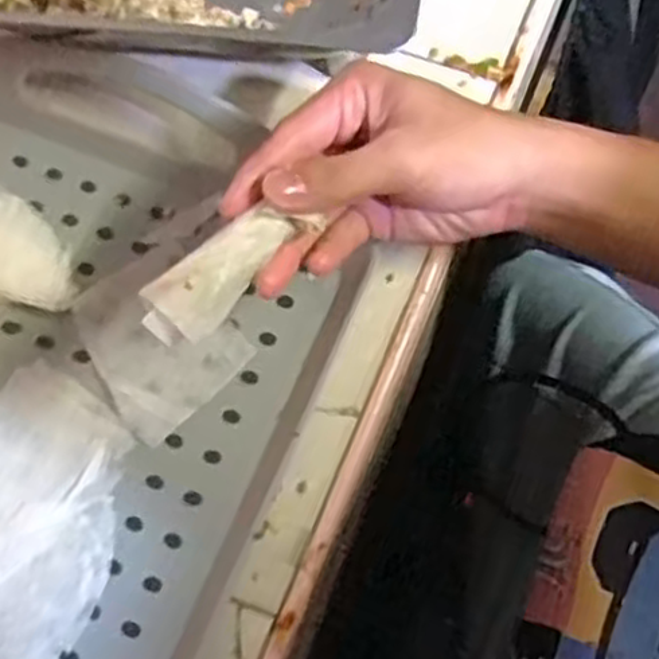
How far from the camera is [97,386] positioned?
0.45 m

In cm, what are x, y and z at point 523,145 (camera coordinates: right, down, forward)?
(8.7, -8.1, 38.5)

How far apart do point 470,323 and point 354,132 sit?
0.39 metres

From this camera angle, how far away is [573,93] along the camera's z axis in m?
0.54

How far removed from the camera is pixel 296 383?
44.0cm

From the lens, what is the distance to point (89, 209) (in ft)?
1.58

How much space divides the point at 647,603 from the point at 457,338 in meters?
0.37

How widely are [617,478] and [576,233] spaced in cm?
13.1

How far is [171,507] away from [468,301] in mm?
394

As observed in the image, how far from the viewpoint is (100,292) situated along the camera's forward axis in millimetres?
458

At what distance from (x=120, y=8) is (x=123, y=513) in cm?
24.1

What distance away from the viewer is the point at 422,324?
0.45 metres

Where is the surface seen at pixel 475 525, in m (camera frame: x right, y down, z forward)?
(0.103, 0.135, 0.611)

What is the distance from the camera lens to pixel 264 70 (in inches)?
19.38

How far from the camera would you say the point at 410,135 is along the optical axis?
1.223ft

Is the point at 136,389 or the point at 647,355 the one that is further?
the point at 647,355

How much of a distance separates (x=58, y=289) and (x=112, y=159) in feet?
0.26

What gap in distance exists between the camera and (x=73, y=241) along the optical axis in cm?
47.6

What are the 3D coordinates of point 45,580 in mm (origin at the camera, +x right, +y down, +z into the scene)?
(-128, 114, 424)
